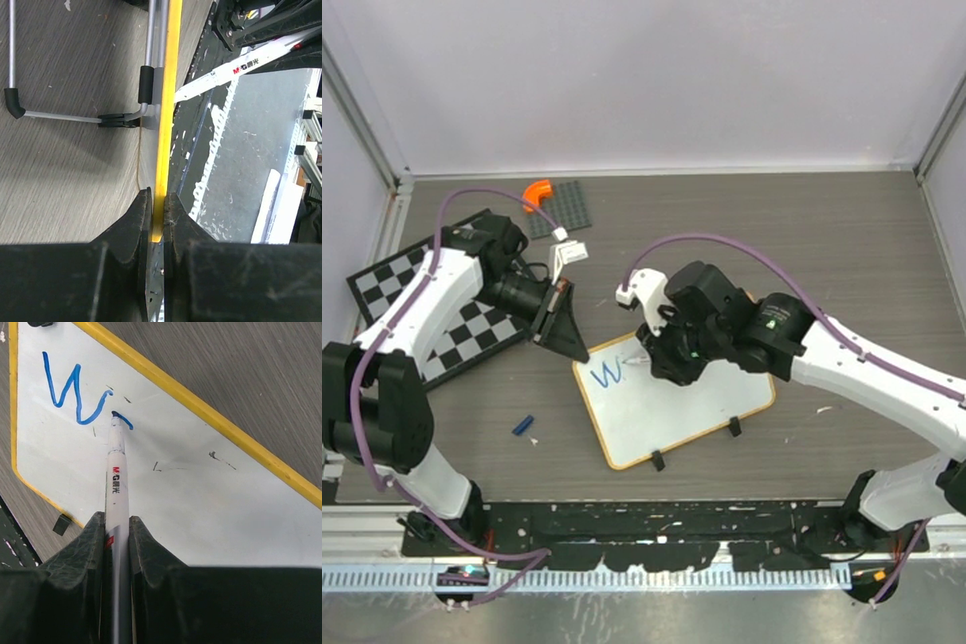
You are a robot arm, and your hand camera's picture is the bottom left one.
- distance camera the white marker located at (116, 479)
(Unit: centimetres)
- about 12.7 cm
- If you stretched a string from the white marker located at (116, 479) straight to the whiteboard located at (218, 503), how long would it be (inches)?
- about 3.1 in
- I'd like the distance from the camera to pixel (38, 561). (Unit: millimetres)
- about 329 mm
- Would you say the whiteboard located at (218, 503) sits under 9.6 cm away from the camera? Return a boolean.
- false
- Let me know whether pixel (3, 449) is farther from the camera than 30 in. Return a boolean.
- false
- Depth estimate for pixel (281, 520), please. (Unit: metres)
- about 0.166 m
